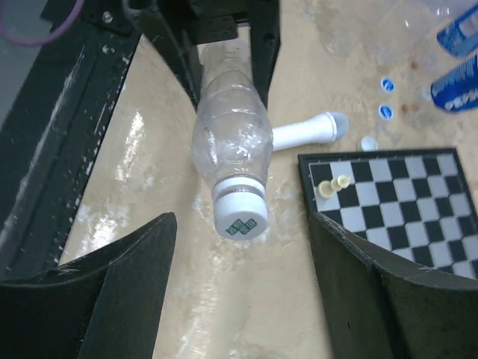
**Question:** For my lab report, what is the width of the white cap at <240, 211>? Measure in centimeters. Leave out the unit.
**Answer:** 2.8

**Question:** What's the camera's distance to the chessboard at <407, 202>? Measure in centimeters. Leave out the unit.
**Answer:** 46.3

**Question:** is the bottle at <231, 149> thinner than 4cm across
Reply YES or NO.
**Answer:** NO

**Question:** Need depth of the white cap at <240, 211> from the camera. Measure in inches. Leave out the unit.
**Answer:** 6.0

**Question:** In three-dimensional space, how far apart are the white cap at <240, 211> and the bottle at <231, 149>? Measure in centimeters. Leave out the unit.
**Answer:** 4.3

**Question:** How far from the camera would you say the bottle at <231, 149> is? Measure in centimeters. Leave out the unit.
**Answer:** 17.6

